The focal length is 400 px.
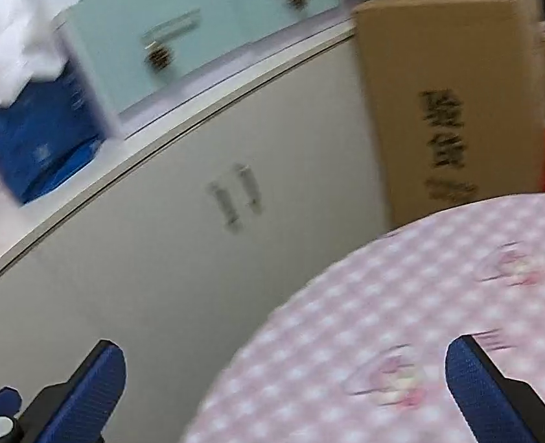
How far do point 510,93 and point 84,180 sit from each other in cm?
90.2

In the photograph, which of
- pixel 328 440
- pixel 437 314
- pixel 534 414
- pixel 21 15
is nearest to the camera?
pixel 534 414

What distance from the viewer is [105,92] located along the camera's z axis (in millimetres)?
695

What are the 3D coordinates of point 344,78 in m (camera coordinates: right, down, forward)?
(0.187, -0.377, 0.997)

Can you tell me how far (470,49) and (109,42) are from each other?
2.488ft

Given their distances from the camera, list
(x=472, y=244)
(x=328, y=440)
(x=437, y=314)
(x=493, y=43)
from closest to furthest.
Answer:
(x=328, y=440), (x=437, y=314), (x=472, y=244), (x=493, y=43)

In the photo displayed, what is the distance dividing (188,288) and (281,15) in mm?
698

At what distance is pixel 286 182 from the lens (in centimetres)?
92.8

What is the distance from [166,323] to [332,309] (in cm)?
53.4

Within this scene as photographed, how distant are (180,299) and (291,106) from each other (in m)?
0.491

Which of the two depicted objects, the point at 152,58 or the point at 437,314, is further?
the point at 152,58

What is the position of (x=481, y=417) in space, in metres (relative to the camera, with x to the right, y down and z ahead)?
(0.053, 0.050, 0.083)

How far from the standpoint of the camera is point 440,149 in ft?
3.221

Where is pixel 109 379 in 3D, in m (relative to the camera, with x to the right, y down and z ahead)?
(-0.044, 0.042, 0.096)

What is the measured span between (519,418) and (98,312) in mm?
715

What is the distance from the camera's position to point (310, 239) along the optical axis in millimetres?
1040

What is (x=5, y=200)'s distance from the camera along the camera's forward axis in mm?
796

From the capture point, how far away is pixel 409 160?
1.083 m

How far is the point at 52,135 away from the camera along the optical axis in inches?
26.88

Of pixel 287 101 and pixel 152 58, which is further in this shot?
pixel 287 101

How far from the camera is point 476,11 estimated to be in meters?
0.684

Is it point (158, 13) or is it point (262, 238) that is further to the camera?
point (262, 238)

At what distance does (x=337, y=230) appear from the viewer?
1.116 meters
